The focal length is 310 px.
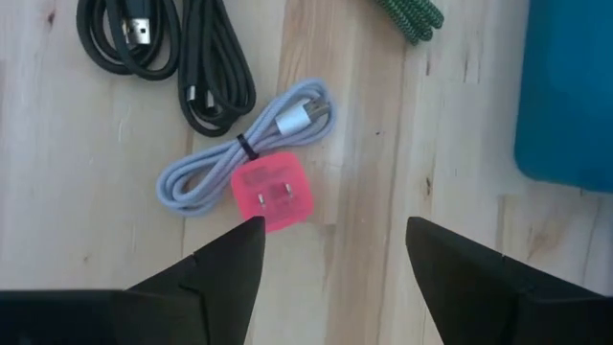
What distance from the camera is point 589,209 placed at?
219 millimetres

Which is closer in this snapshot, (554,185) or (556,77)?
(556,77)

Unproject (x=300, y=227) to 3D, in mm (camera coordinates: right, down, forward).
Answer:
(-4, 31, 185)

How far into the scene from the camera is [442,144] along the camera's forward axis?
20.0cm

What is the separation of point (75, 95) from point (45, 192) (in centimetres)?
5.4

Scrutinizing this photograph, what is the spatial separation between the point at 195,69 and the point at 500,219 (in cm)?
20.9

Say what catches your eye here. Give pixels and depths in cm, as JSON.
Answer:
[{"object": "pink charger plug", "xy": [270, 195], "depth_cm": 14.3}]

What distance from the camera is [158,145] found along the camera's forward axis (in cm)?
17.2

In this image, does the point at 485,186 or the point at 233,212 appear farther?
the point at 485,186

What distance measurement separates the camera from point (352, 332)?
192 mm

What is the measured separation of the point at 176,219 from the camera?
0.174 meters

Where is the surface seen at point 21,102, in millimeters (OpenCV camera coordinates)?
(-149, -38, 160)

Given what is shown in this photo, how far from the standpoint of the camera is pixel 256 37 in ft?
0.588

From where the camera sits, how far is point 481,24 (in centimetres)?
20.3

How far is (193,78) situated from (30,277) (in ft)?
0.448

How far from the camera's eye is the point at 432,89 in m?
0.198

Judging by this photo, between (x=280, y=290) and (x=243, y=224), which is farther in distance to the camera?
(x=280, y=290)

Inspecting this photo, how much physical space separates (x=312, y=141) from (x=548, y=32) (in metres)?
0.159
